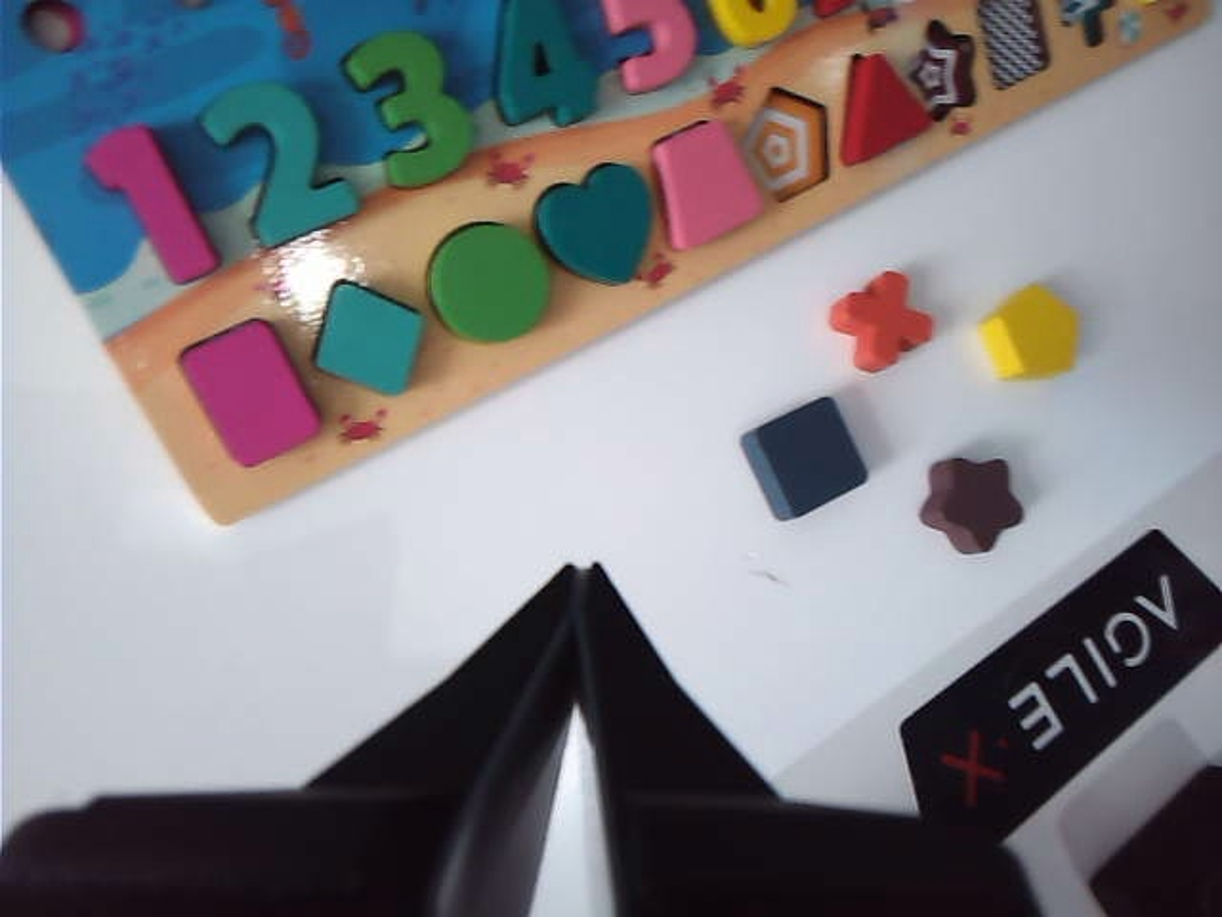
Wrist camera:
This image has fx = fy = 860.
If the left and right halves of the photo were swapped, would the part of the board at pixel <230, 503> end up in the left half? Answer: No.
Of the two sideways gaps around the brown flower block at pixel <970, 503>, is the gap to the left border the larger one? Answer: Yes.
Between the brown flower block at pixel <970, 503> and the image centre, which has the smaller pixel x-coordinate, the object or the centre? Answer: The centre.
